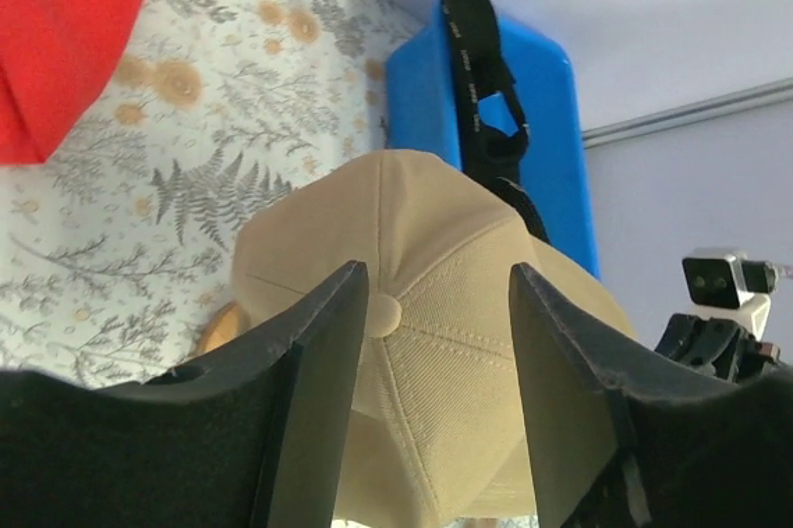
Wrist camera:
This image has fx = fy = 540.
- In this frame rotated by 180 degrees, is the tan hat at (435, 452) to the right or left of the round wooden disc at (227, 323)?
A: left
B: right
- A
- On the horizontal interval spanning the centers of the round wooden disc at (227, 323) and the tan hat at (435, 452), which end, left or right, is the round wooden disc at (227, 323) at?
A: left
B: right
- A
